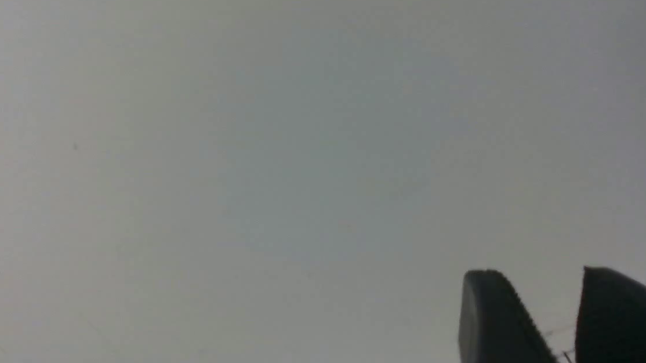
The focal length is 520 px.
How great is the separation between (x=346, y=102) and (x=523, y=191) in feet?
0.694

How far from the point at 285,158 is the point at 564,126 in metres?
0.295

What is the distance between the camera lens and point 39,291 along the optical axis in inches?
24.69

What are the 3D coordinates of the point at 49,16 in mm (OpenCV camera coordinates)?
(-289, -174, 563)

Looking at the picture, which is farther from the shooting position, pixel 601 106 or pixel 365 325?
pixel 365 325

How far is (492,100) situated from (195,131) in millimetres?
318

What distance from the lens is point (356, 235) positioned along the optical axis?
58.3cm

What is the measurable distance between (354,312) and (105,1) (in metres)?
0.431

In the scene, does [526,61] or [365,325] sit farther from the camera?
[365,325]

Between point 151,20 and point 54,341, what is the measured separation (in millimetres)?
396

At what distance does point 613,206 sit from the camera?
554 mm

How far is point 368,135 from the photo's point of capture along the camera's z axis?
1.844ft

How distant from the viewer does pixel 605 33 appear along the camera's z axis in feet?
1.730

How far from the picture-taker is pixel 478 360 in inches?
3.38

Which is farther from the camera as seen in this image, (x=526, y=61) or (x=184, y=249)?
(x=184, y=249)

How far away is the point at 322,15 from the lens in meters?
0.544

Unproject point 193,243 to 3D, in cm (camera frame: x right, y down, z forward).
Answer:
(-14.6, 7.1, 60.0)

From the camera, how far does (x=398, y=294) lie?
591 millimetres

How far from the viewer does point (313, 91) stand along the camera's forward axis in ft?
1.832

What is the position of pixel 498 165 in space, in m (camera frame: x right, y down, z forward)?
(0.187, -0.017, 0.557)

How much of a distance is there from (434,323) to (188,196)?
0.312 meters
